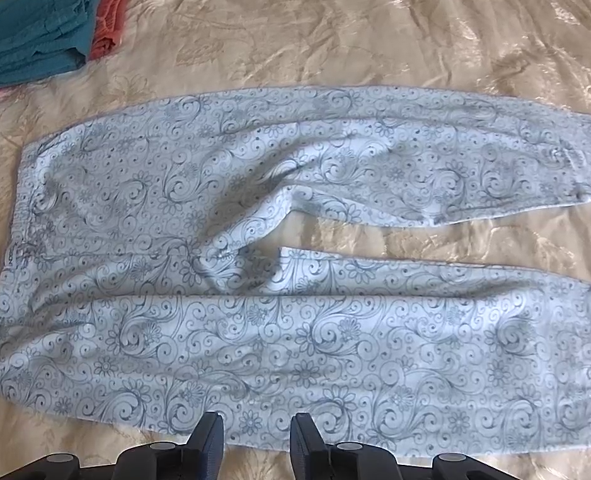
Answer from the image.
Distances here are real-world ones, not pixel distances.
Can you measure pixel column 375, row 400 to pixel column 94, row 200? Answer in a sentence.
=> It's about 30.4 cm.
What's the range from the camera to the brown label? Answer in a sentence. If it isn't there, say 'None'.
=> None
Locate the pants with one point. If it isn't there, say 'None'.
=> column 266, row 288
Find the distance between pixel column 477, row 193 and the folded teal garment located at column 8, row 43. Answer in a sentence. If it isn't there, say 'None'.
=> It comes to 56.6 cm.
